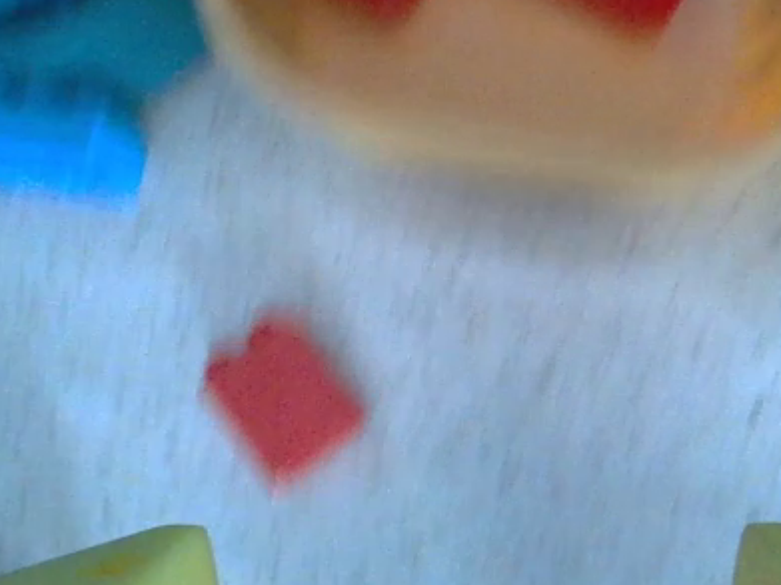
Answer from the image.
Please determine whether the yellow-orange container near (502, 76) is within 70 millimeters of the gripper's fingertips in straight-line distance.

no

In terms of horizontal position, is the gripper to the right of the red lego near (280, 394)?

yes

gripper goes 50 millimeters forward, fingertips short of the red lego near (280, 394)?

yes

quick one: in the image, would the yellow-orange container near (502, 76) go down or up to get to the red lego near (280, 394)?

down

